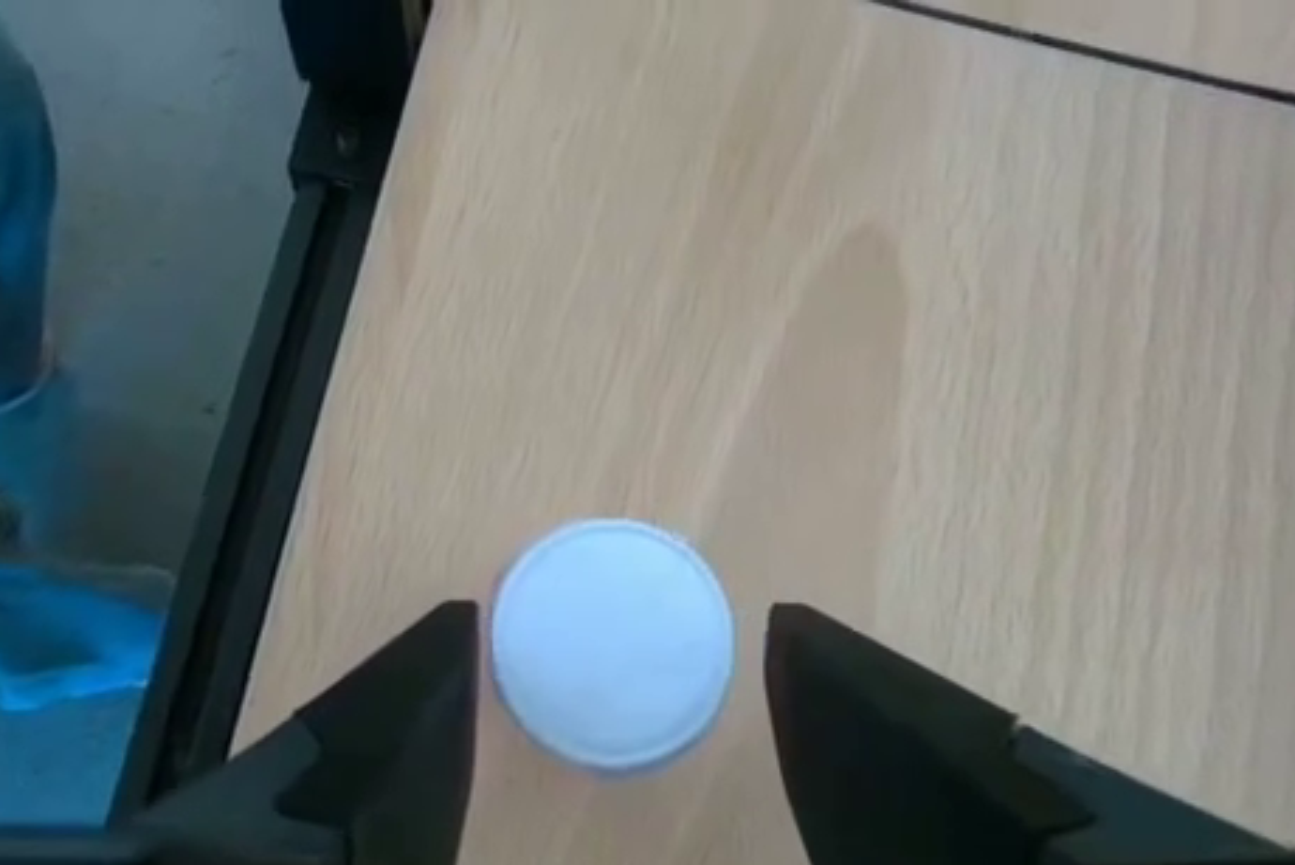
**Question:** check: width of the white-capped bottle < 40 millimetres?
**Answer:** yes

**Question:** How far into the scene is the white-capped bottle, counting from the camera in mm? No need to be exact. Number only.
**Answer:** 94

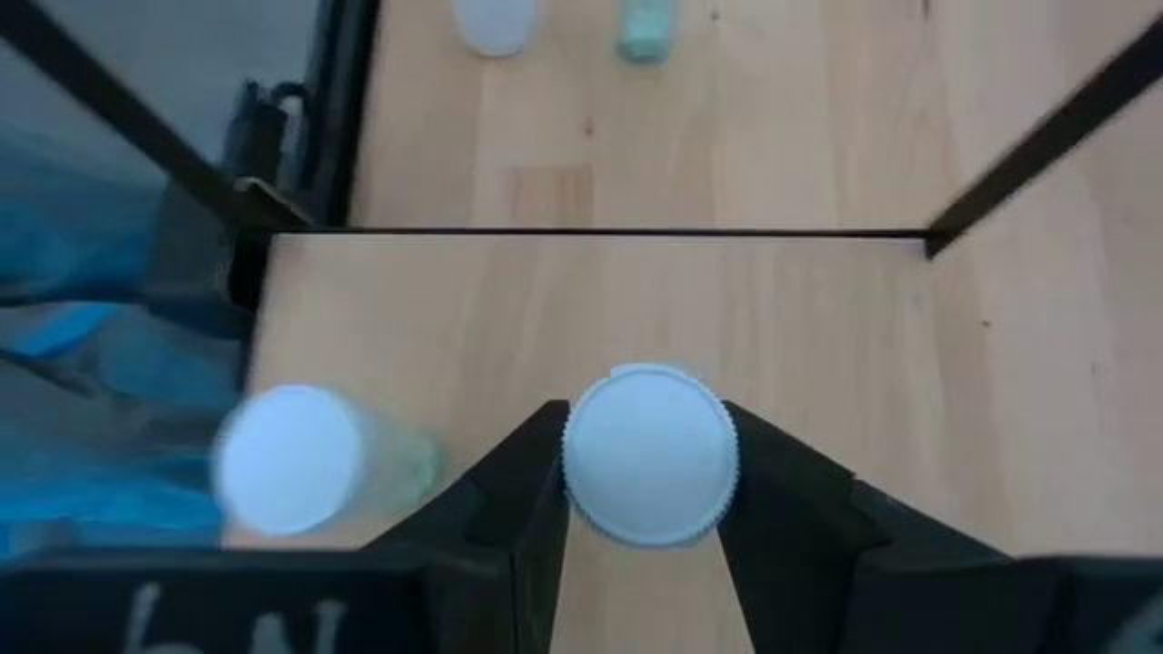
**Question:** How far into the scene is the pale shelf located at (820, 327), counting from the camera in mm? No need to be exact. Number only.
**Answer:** 168

